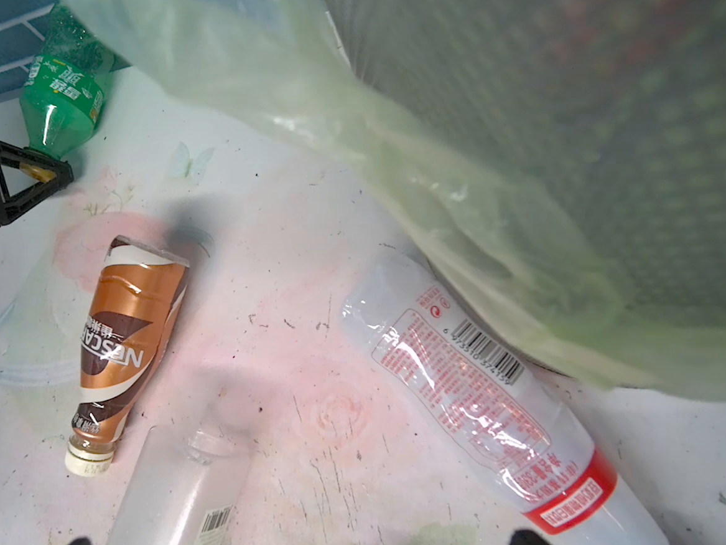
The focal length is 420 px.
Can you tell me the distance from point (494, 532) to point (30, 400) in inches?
15.05

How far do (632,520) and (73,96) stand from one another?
1.602 feet

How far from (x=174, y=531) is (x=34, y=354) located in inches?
9.43

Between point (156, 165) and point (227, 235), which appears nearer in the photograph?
point (227, 235)

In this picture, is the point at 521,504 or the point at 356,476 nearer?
the point at 521,504

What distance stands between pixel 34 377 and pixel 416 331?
1.149 ft

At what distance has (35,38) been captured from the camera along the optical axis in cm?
42.3

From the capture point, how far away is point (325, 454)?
0.265 meters

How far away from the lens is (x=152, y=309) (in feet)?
0.894

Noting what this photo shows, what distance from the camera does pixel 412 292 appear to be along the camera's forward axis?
0.222m

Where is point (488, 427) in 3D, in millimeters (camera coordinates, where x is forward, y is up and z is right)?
(202, -69, 56)

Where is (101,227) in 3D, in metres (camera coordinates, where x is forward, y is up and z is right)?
(0.363, 0.040, -0.244)

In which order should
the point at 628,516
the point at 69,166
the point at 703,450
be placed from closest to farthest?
the point at 628,516
the point at 703,450
the point at 69,166

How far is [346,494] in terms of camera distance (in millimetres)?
255

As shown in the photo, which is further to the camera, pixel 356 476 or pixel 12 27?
pixel 12 27

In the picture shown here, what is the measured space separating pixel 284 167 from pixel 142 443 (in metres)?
0.232

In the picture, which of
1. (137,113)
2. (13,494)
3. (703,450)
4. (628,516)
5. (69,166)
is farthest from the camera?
(137,113)

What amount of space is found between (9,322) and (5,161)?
151mm

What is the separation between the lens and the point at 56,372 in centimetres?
33.0

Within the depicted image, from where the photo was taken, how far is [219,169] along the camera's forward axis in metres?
0.350

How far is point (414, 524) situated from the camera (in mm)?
244

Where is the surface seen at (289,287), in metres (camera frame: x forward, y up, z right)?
(0.305, -0.011, -0.055)

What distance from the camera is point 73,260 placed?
0.360m
